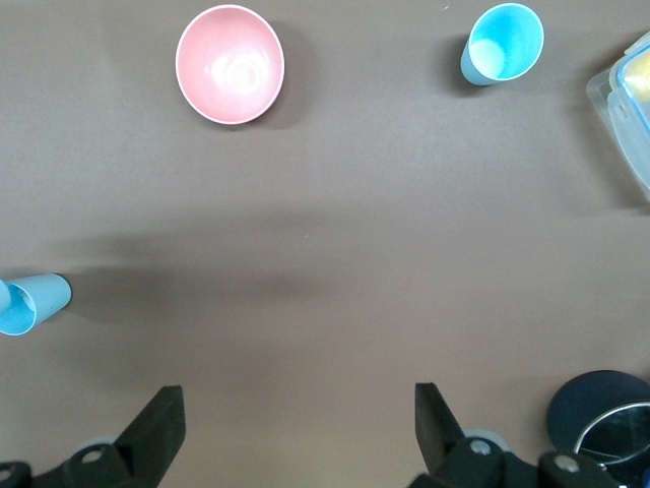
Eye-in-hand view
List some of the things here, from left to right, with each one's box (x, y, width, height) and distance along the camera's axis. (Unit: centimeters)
- light blue cup: [0, 273, 72, 63], 51.1 cm
- pink bowl: [176, 5, 108, 119], 50.4 cm
- light blue cup: [461, 3, 83, 82], 46.4 cm
- black round container: [546, 370, 104, 116], 47.7 cm

